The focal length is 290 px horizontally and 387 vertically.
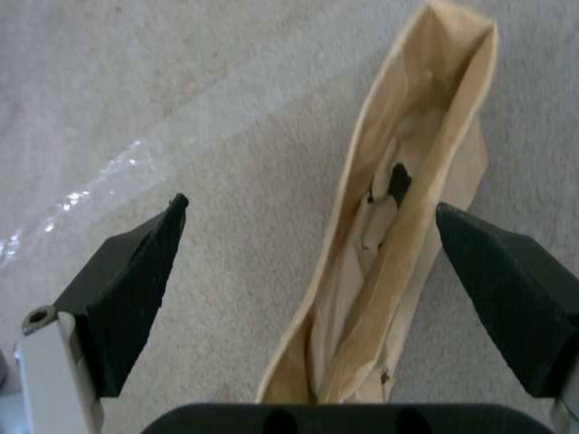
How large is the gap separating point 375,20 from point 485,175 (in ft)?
0.34

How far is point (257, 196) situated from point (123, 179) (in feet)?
0.44

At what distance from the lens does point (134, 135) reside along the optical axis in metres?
0.26

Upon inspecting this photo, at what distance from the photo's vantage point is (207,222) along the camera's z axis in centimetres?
22.2

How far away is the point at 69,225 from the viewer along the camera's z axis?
0.903ft

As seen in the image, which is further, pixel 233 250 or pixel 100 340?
pixel 233 250

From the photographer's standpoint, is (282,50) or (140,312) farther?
(282,50)

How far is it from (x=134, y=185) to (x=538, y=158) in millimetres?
284

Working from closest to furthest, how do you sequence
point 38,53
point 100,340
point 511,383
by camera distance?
1. point 100,340
2. point 511,383
3. point 38,53

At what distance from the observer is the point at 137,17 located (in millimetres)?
288

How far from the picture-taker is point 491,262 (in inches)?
3.61

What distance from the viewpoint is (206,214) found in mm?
223

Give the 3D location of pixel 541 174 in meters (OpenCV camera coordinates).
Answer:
(0.132, -0.018, 0.154)

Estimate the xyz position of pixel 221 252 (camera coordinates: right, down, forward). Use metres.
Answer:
(-0.050, 0.018, 0.214)

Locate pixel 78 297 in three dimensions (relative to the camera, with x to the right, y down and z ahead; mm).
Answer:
(-52, 14, 71)

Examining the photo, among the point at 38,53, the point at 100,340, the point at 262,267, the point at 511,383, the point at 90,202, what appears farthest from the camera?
the point at 38,53

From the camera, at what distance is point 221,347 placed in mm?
202

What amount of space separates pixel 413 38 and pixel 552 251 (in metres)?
0.11

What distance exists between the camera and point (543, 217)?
0.495 feet

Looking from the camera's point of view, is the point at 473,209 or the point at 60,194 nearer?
the point at 473,209

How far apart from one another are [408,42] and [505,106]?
83 mm

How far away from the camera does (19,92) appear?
339mm
